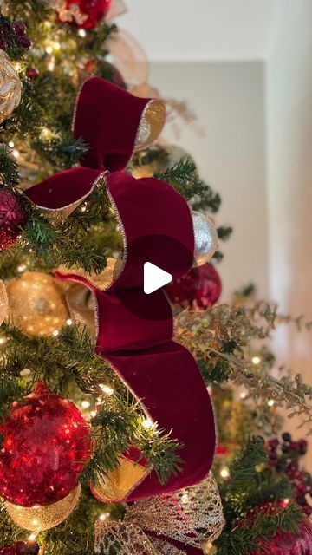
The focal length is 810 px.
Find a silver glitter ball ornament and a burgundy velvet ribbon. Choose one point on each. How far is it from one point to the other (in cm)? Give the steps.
Silver glitter ball ornament: pixel (204, 238), depth ≈ 107.1 cm
Burgundy velvet ribbon: pixel (126, 297), depth ≈ 103.8 cm
Offset across the image ≈ 12.6 cm
Depth offset = 107.1 - 103.8 = 3.3 cm
Straight-line distance = sqrt(offset across the image^2 + depth offset^2) = sqrt(12.6^2 + 3.3^2) = 13.0 cm
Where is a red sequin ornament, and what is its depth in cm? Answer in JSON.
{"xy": [196, 289], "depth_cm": 124.2}
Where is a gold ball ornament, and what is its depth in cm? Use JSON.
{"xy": [43, 512], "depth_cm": 98.3}
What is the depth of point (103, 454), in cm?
93.4
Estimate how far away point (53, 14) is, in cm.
127.9
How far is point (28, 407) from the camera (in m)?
0.97
